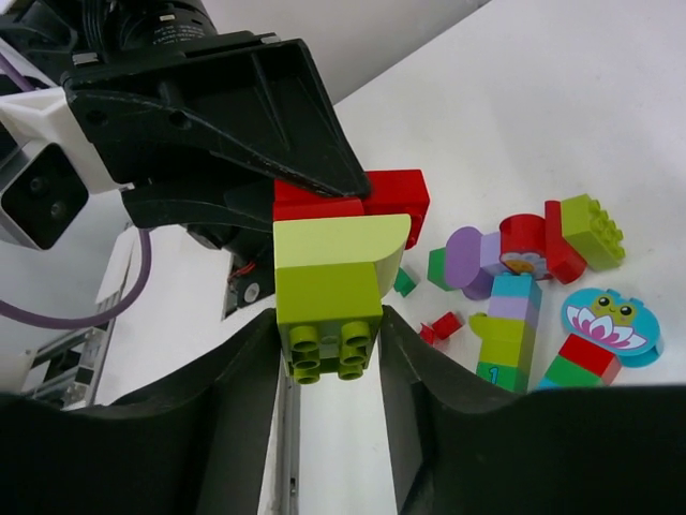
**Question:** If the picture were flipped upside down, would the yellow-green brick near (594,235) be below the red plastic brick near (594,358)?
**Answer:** Yes.

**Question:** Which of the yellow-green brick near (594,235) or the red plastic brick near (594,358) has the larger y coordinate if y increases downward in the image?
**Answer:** The red plastic brick.

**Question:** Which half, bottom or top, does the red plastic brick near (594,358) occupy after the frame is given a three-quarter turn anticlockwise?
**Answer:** Bottom.

